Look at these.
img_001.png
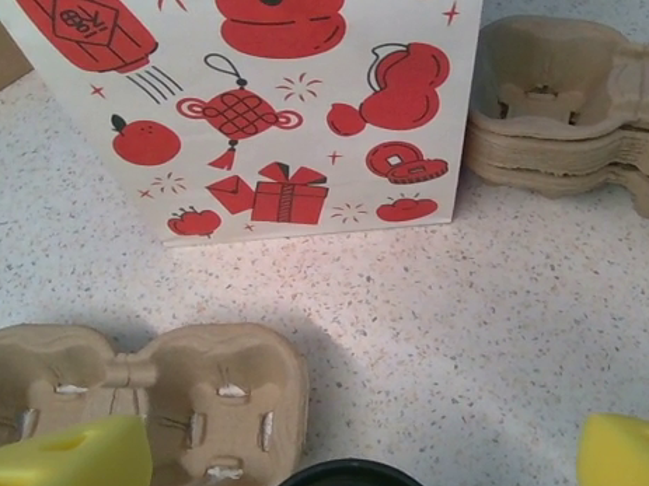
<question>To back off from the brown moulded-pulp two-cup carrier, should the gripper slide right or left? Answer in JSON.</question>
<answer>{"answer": "right"}</answer>
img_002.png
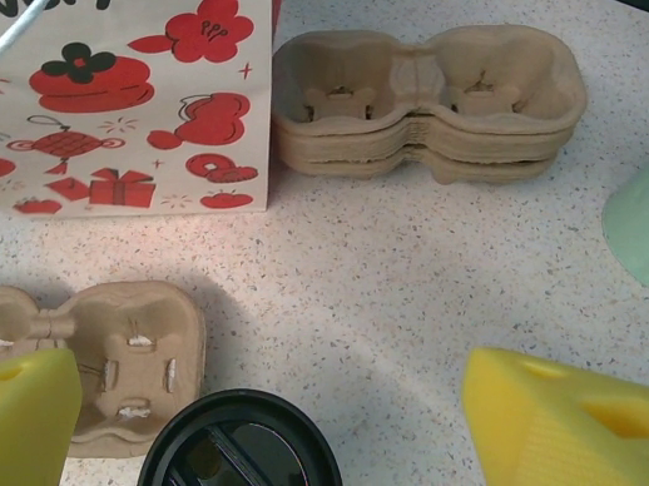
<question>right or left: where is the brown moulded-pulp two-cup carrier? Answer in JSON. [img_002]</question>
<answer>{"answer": "right"}</answer>
